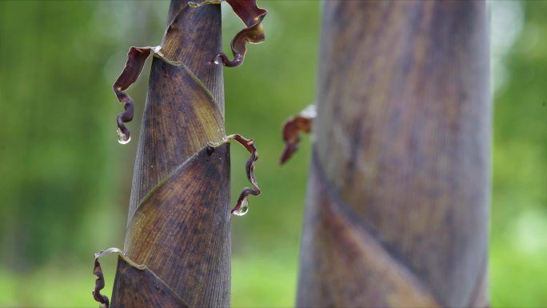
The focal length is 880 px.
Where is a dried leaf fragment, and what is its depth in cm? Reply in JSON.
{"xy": [128, 81], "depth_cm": 50.1}
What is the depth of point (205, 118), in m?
0.491
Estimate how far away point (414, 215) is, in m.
0.481
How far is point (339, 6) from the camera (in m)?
0.524
